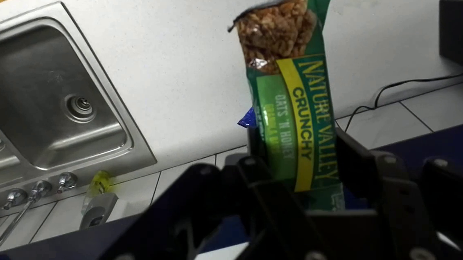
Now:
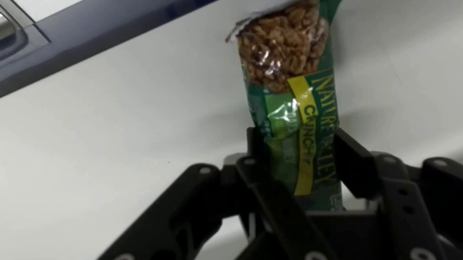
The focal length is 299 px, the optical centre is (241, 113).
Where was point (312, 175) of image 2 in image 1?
moved
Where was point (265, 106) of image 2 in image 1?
moved
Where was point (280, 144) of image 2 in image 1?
moved
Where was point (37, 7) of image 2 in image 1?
[148, 125]
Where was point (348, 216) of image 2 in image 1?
on the gripper
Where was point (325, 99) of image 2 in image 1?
moved
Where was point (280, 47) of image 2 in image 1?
moved
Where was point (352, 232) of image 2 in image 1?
on the gripper
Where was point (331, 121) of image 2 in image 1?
moved
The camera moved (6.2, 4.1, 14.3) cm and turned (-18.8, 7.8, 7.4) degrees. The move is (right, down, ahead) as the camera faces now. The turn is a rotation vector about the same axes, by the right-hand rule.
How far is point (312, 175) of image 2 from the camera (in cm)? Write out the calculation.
Same point in image 1: it moved, so can't triangulate
Depth by eye ≈ 14.7 cm
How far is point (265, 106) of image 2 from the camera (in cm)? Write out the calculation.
Same point in image 1: it moved, so can't triangulate
Depth by eye ≈ 14.3 cm
